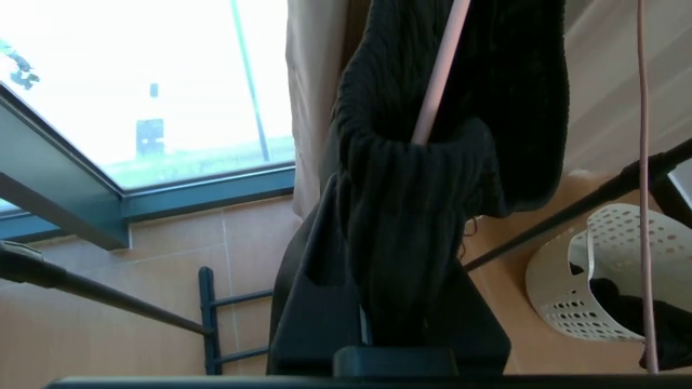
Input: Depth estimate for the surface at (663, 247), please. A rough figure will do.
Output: The camera is 41 inches from the surface at (663, 247).
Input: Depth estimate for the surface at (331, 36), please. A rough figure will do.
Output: The camera is 18 inches from the surface at (331, 36).
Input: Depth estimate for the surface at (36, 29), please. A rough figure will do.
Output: The camera is 25 inches from the surface at (36, 29).
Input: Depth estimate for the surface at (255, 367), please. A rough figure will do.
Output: The camera is 41 inches from the surface at (255, 367).
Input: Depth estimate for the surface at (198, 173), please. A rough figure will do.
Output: The camera is 48 inches from the surface at (198, 173).
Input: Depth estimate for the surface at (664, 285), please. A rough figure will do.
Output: The camera is 41 inches from the surface at (664, 285).
